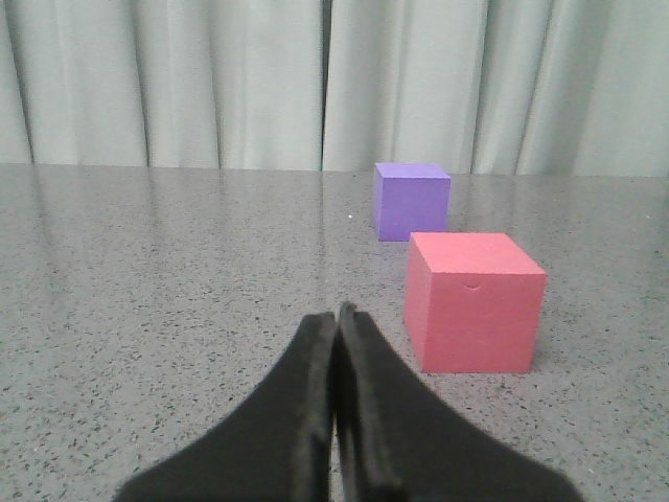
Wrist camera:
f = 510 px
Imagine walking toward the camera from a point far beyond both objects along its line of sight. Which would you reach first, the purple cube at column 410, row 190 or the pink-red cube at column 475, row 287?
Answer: the purple cube
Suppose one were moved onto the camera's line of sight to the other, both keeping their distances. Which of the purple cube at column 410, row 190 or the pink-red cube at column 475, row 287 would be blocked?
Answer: the purple cube
